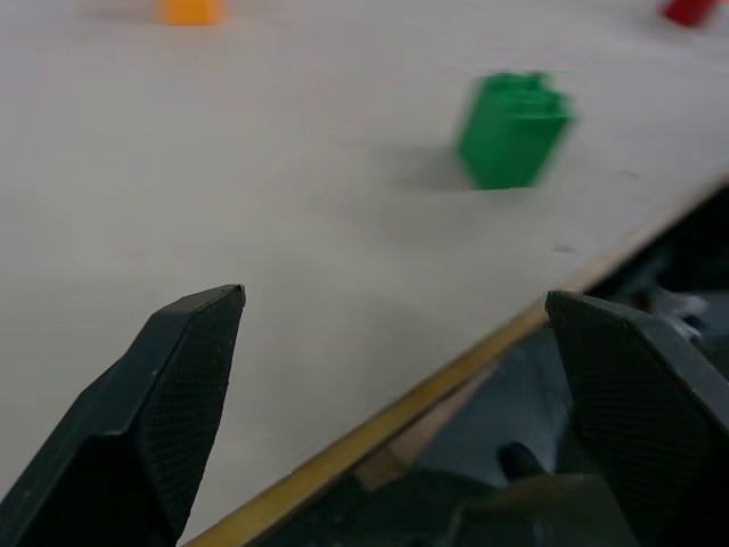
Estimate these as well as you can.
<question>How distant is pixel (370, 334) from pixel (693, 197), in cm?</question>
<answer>approx 17.8 centimetres</answer>
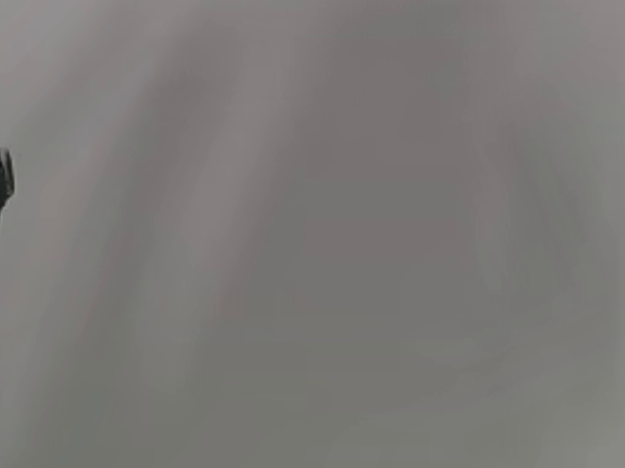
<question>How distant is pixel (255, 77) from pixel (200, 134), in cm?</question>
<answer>approx 2.0 centimetres</answer>
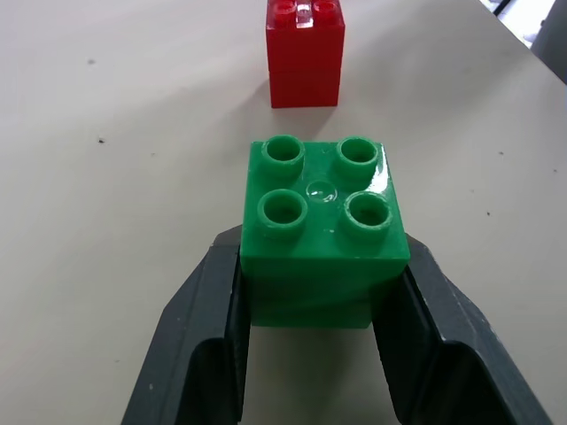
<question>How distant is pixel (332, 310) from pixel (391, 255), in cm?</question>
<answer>approx 2.2 centimetres</answer>
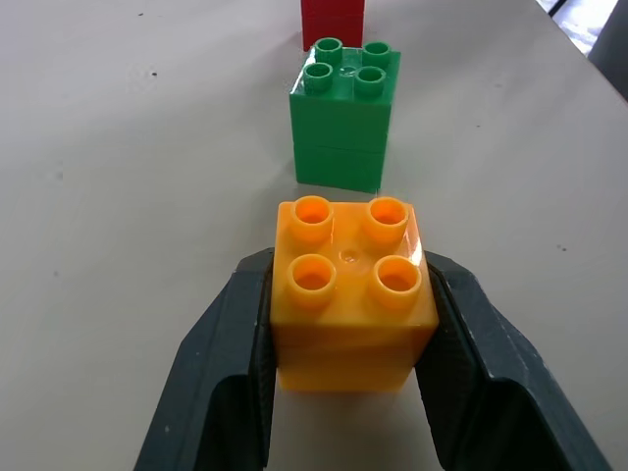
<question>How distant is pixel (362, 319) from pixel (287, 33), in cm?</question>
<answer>approx 21.3 centimetres</answer>
